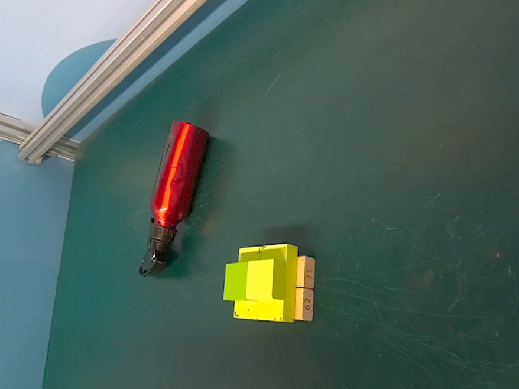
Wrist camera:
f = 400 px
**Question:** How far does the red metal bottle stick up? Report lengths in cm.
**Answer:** 4 cm

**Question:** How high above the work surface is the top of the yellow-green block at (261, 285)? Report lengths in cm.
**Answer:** 4 cm

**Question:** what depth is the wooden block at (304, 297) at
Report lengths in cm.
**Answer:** 33 cm

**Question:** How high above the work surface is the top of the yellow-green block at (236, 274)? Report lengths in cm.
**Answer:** 4 cm

